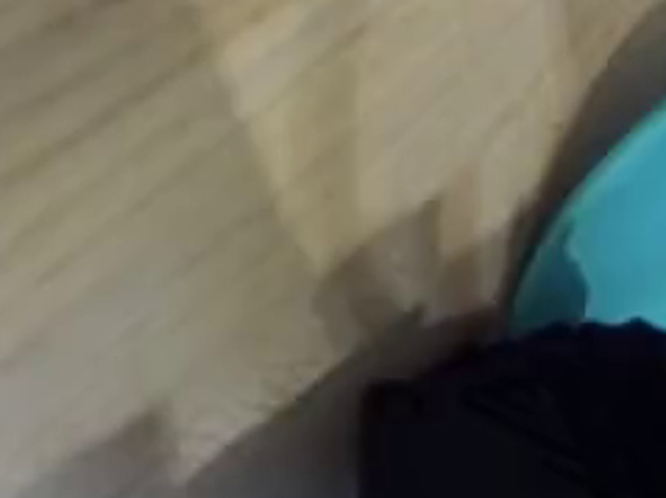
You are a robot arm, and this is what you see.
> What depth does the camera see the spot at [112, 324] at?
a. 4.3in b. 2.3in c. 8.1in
a
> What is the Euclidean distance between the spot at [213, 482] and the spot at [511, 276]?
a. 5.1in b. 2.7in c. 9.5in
b
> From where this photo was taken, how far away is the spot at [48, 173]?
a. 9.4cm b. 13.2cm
a
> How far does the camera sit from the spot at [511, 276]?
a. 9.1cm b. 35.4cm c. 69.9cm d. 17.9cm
d
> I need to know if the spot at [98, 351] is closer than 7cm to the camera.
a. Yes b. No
b
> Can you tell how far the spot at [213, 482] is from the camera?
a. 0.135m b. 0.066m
a
